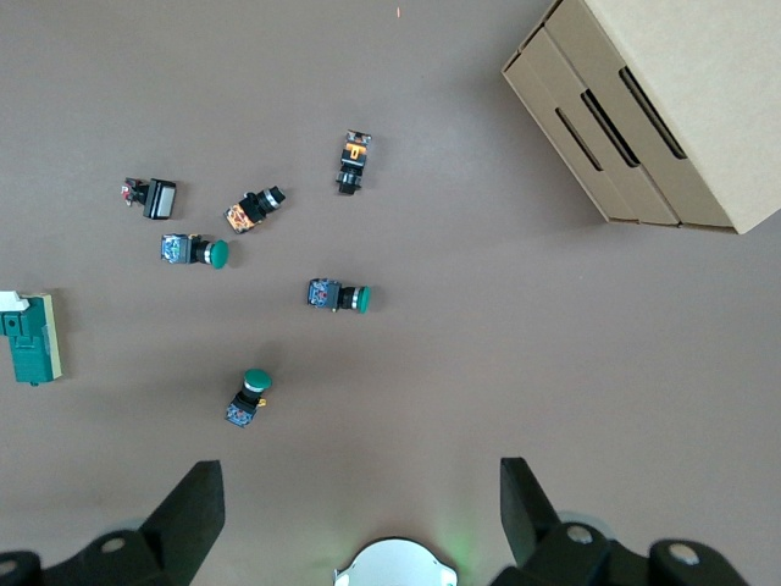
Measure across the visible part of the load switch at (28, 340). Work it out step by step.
True size ≈ 12.5 cm
Opposite edges: (23, 296), (35, 385)
Size in the image = √((35 − 23)² + (385 − 296)²) = 90 px
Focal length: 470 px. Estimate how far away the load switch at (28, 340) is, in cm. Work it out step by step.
Distance from the camera = focal length × true size / size in the image = 470 × 12.5 / 90 = 65.3 cm
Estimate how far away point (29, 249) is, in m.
0.639
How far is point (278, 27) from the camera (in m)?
0.582
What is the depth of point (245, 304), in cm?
65.1
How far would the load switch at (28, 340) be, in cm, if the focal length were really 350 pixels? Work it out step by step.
Distance from the camera = focal length × true size / size in the image = 350 × 12.5 / 90 = 48.6 cm
